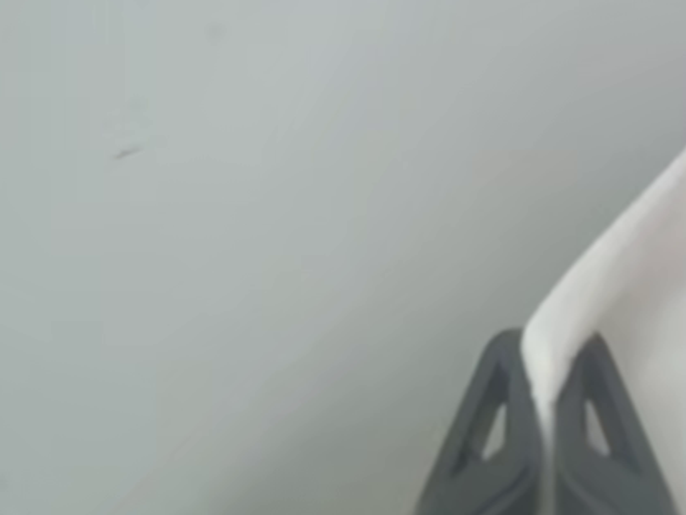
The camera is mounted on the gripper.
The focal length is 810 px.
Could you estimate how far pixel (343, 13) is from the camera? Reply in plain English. Relative to the camera, pixel (343, 13) sits at a depth of 437 mm.
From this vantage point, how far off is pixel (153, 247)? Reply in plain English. Pixel (153, 247) has a depth from the camera of 499 mm.
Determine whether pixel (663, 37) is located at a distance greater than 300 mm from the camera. Yep.
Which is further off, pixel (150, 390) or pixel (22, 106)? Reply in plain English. Between pixel (150, 390) and pixel (22, 106), the more distant from the lens is pixel (150, 390).
